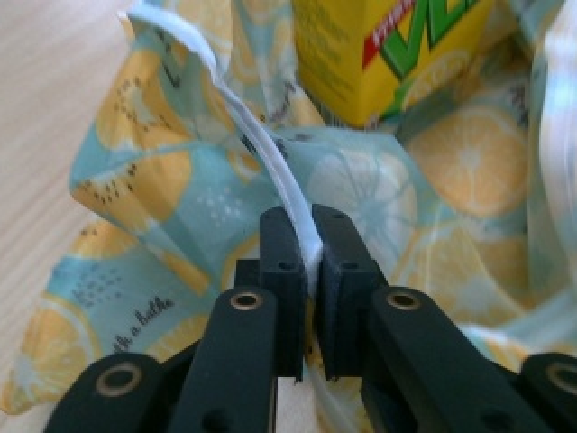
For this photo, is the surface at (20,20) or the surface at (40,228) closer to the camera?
surface at (40,228)
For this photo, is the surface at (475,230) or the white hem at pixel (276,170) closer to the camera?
white hem at pixel (276,170)
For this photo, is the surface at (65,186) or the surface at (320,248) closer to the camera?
surface at (320,248)
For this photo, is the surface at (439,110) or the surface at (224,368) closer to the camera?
surface at (224,368)
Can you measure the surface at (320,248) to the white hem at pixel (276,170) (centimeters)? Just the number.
2.1
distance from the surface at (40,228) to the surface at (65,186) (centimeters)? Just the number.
2.5
